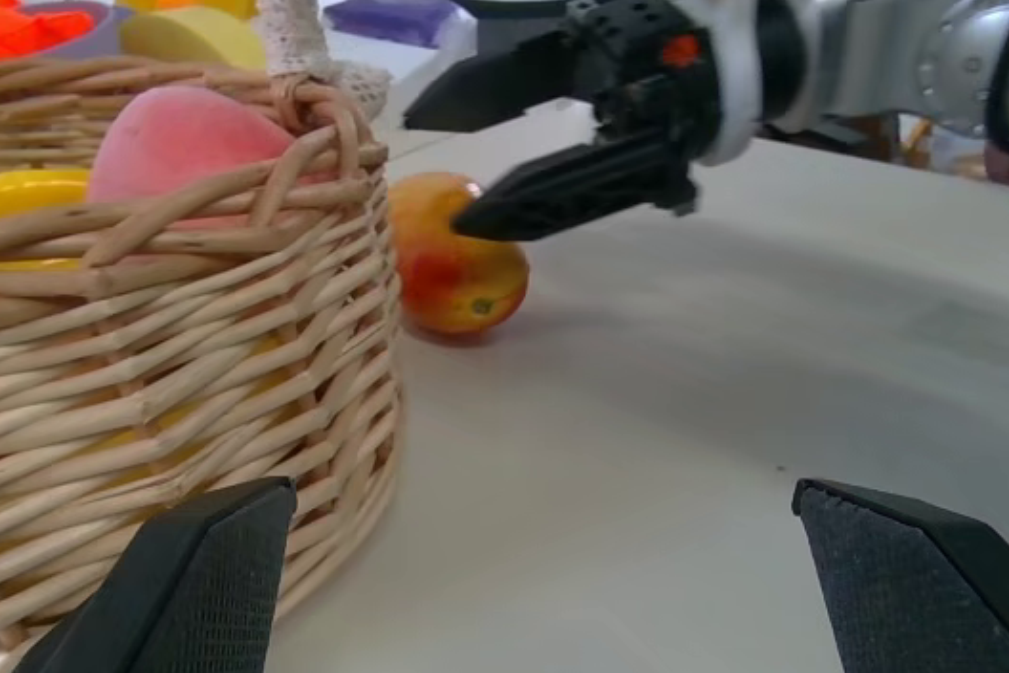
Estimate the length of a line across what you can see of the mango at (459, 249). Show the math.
Actual size ~ 6.6 cm
Opposite edges: (448, 173), (473, 339)
Apparent size = sqrt((473 - 448)**2 + (339 - 173)**2) = 168 px
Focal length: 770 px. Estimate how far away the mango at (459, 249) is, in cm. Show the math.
Distance from the camera = focal length * actual size / apparent size = 770 * 6.6 / 168 = 30.2 cm
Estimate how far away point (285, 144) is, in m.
0.20
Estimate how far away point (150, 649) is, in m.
0.06
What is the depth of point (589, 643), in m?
0.20
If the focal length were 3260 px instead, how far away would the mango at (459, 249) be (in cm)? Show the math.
Distance from the camera = focal length * actual size / apparent size = 3260 * 6.6 / 168 = 128.1 cm
